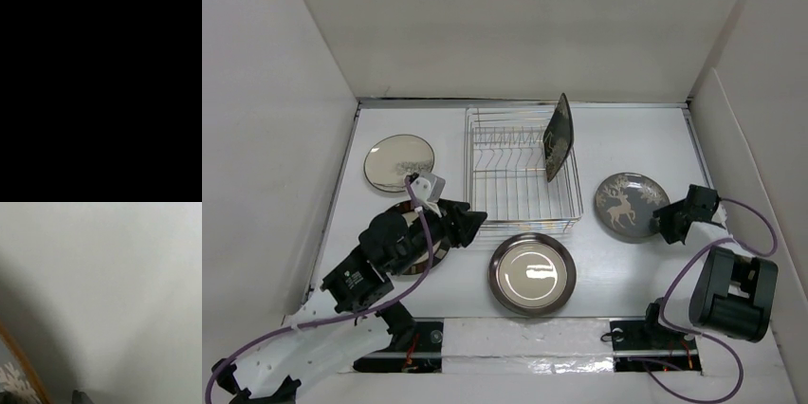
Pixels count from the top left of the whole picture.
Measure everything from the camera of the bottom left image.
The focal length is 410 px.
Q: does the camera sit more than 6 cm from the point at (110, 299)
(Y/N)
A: Y
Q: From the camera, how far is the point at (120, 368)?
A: Roughly 14 cm.
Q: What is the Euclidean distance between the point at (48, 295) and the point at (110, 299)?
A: roughly 2 cm
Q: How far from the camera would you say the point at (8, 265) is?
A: Estimated at 14 cm.
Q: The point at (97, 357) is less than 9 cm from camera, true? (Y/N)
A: N
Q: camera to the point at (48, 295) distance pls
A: The point at (48, 295) sits about 14 cm away.
